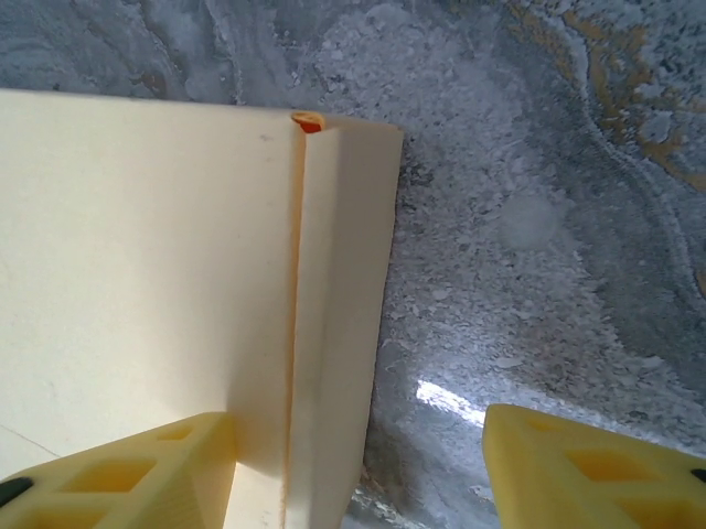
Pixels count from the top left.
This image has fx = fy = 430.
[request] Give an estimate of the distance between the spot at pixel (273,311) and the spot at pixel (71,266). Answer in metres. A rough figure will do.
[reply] around 0.06 m
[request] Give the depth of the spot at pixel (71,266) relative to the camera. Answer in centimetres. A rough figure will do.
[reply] around 10 cm
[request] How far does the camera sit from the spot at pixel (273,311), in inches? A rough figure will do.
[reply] around 3 in
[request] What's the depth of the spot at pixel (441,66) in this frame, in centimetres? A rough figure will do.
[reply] around 9 cm
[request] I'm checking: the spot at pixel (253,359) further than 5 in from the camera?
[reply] nope
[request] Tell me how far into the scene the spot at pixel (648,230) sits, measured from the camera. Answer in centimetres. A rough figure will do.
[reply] around 9 cm
